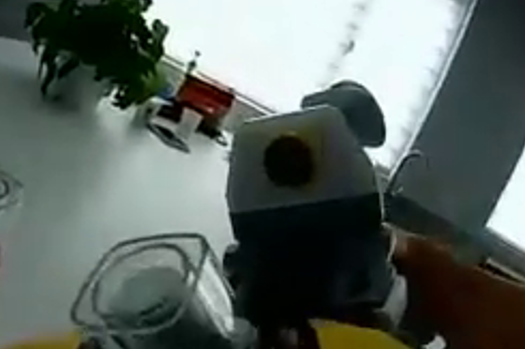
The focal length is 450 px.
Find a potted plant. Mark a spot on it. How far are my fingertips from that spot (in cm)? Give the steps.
Where the fingertips would meet: at (188, 295), depth ≈ 12.4 cm
Potted plant: at (99, 46), depth ≈ 102.6 cm
Forward = object depth - fingertip depth = 102.6 - 12.4 = 90.2 cm
Right of the fingertips ≈ -22.4 cm
Down from the fingertips ≈ -22.5 cm
Straight-line distance = √(forward² + right² + down²) = √(90.2² + (-22.4)² + (-22.5)²) = 95.6 cm
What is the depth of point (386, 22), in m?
2.36
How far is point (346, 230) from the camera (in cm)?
20.8
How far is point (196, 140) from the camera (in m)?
1.52
